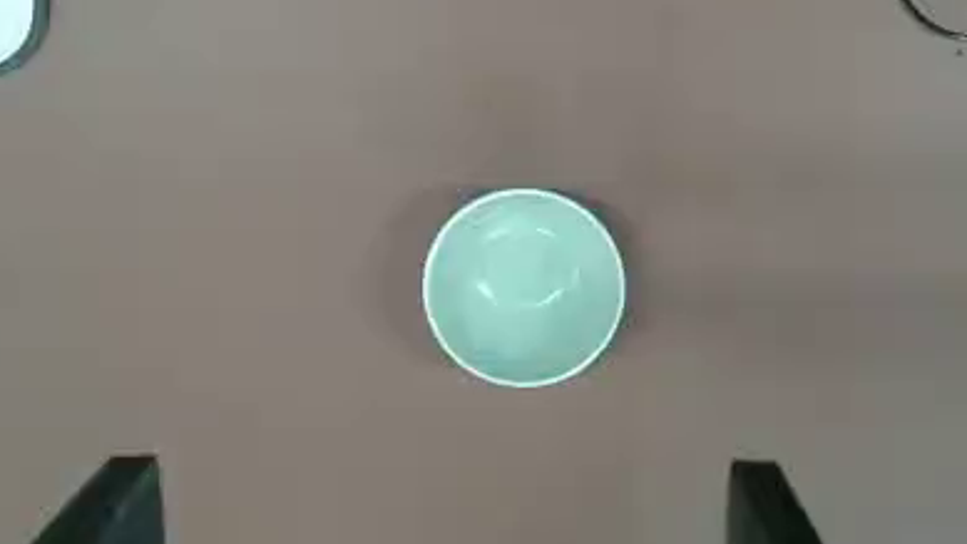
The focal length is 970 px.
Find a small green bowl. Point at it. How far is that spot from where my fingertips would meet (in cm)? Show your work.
Where the fingertips would meet: at (450, 475), depth ~ 15.6 cm
Small green bowl: at (523, 291), depth ~ 62.3 cm
Forward = object depth - fingertip depth = 62.3 - 15.6 = 46.7 cm
Right of the fingertips ~ 2.2 cm
Down from the fingertips ~ 3.3 cm
Straight-line distance = sqrt(forward**2 + right**2 + down**2) = sqrt(46.7**2 + 2.2**2 + 3.3**2) = 46.9 cm
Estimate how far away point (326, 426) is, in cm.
64.3
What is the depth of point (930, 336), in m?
0.628
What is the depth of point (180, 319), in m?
0.638
